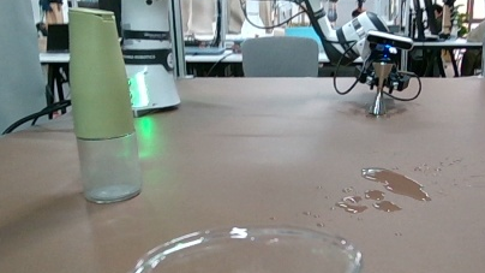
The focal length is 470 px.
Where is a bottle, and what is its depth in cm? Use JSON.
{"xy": [103, 126], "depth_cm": 55.5}
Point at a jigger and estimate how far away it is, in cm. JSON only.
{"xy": [382, 66], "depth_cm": 108.5}
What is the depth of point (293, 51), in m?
2.641
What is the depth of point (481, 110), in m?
1.131
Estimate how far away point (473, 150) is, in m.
0.786
